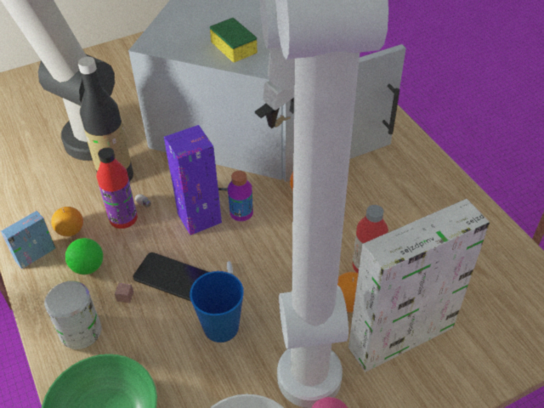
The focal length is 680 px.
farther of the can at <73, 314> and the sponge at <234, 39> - The sponge
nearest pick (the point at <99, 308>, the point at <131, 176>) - The point at <99, 308>
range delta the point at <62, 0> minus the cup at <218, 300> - 0.47 metres
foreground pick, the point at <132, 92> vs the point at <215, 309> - The point at <215, 309>
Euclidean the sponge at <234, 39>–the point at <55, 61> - 0.35 metres
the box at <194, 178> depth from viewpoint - 1.26 metres
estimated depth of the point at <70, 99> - 1.40 metres
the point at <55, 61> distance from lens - 1.32 metres
